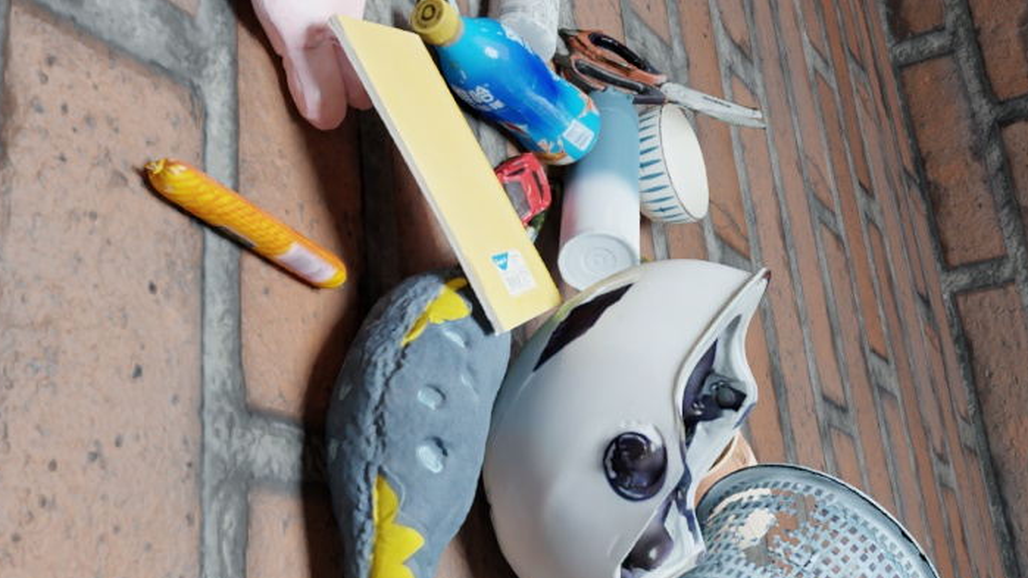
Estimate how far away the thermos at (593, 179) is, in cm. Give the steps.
Opposite edges: (599, 91), (599, 281)
Real size across the view: about 15.8 cm
Size in pixels = 281 - 91 = 190 px
Focal length: about 1350 px
Distance from the camera = focal length * real size / size in pixels = 1350 * 15.8 / 190 = 112.3 cm
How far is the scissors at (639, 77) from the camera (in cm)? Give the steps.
Opposite edges: (562, 29), (761, 127)
Real size across the view: about 20.8 cm
Size in pixels = sqrt((761 - 562)^2 + (127 - 29)^2) = 222 px
Distance from the camera = focal length * real size / size in pixels = 1350 * 20.8 / 222 = 126.5 cm
